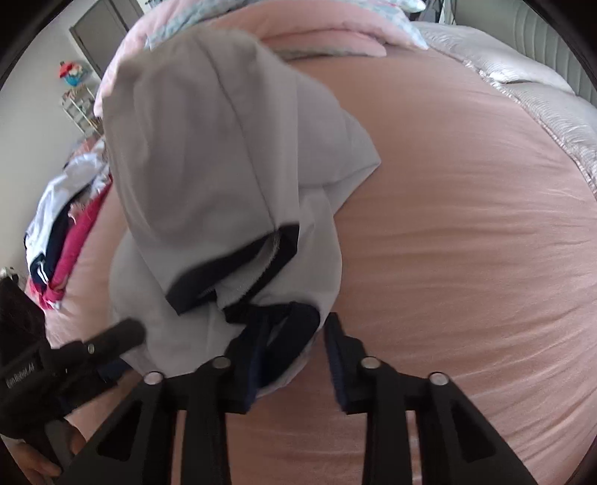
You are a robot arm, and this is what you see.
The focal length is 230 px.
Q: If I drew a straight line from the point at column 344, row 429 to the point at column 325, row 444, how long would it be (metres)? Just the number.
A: 0.015
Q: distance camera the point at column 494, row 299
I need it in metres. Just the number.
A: 0.109
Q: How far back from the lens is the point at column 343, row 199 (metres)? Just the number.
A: 0.169
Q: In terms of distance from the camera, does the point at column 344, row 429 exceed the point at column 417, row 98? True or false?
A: false
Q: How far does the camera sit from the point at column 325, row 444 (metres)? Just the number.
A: 0.100
